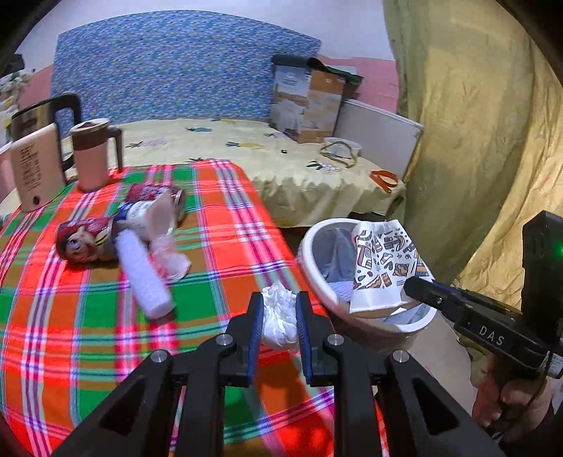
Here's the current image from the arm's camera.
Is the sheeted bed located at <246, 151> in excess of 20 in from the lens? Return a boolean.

True

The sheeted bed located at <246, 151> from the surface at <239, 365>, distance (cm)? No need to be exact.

Looks like 89 cm.

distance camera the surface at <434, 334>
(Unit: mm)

Depth: 828 mm.

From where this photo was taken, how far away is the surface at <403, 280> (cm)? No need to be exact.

Somewhere near 17 cm.

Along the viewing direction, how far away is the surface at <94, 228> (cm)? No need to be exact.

About 18 cm from the camera.

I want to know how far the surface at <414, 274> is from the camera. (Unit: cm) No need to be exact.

The camera is 16 cm from the surface at <414, 274>.

